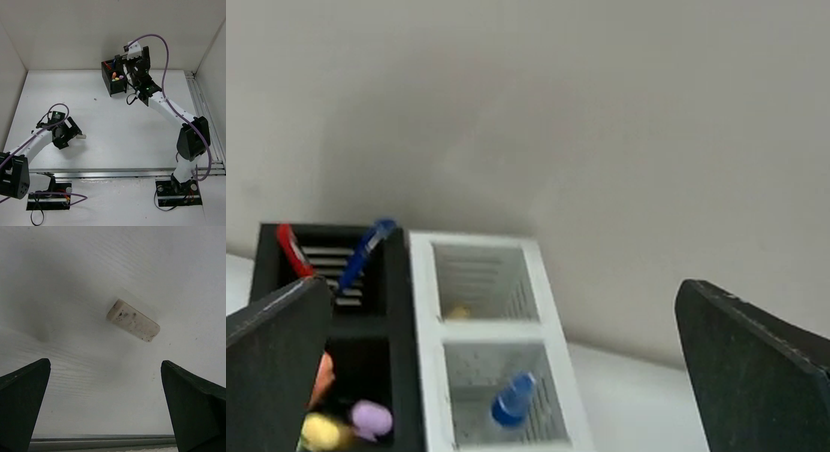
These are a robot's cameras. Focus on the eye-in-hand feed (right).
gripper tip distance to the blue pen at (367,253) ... 32.0 centimetres
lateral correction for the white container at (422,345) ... Left 5.2 centimetres
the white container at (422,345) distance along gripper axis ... 10.9 centimetres
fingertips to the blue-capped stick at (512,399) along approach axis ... 7.3 centimetres
